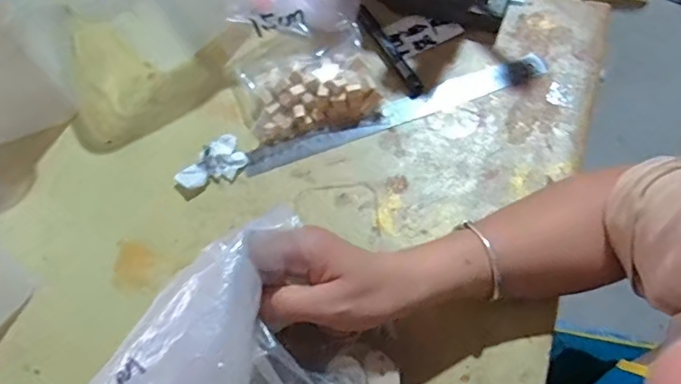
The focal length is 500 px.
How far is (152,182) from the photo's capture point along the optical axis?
0.515 m

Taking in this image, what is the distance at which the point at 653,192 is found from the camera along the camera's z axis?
34.8cm

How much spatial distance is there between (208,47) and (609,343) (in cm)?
56.1

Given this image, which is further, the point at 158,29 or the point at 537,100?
the point at 158,29

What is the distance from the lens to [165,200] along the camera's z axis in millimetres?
502

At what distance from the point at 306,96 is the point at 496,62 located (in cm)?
21.1

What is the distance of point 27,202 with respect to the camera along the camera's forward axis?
51.4 centimetres

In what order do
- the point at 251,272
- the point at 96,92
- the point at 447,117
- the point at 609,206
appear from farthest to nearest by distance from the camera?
the point at 96,92 > the point at 447,117 > the point at 609,206 > the point at 251,272

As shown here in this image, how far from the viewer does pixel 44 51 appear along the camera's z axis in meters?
0.523

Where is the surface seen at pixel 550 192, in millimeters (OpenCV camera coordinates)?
(176, 0, 424)

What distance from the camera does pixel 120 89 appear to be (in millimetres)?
576

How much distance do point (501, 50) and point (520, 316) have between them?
29.3cm

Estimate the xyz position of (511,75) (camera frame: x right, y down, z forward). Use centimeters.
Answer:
(18.1, -12.3, 53.3)

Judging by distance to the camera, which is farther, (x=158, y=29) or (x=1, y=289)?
(x=158, y=29)

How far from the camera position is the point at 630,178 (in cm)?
37.5

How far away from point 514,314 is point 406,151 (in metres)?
0.184

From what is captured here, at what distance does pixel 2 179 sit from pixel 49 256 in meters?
0.119

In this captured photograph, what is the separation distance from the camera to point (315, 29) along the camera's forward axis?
1.852ft

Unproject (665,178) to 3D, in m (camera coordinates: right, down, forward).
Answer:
(0.228, -0.009, 0.353)

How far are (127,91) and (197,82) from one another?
83 millimetres

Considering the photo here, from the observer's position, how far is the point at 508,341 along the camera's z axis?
414mm

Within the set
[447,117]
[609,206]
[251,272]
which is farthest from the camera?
[447,117]

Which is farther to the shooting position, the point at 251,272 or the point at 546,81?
the point at 546,81
